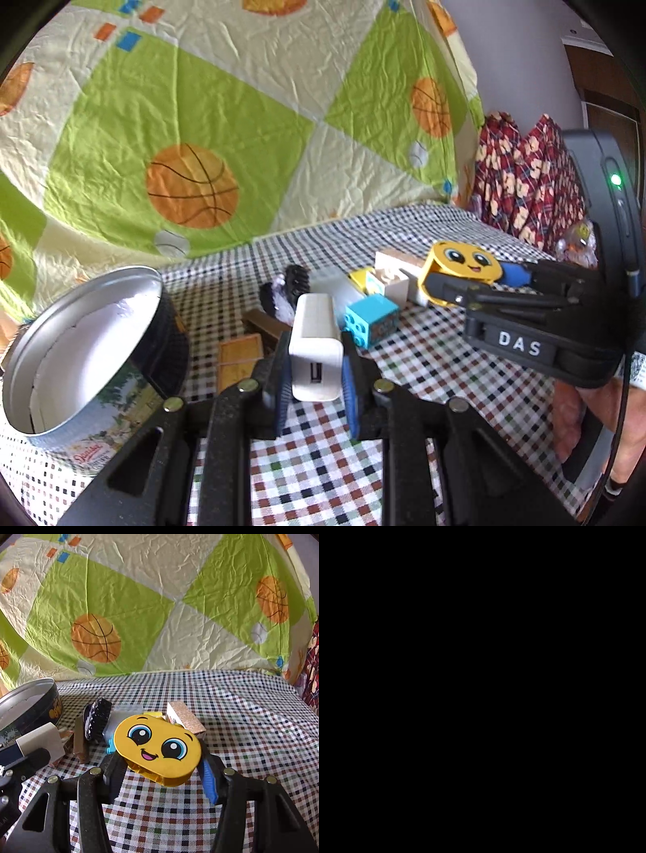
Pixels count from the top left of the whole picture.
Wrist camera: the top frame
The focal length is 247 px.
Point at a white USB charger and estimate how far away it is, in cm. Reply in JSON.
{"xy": [315, 356], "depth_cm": 9.7}
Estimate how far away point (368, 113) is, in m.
0.414
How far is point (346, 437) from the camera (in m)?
0.142
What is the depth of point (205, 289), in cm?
32.8
